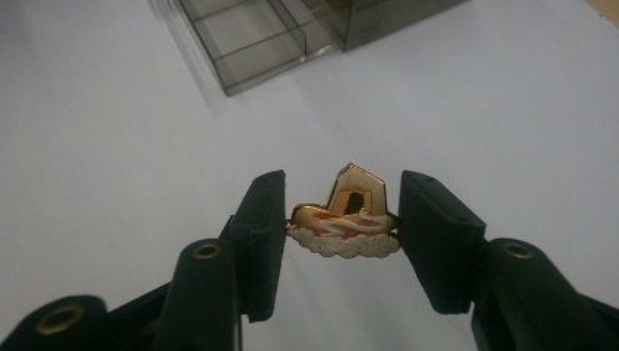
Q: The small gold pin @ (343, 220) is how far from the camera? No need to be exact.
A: Looks like 8 centimetres.
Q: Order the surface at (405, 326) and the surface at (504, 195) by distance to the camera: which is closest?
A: The surface at (405, 326) is closer to the camera.
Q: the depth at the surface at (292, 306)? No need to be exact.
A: 16 centimetres.
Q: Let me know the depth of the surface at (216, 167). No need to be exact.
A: Roughly 20 centimetres from the viewpoint.
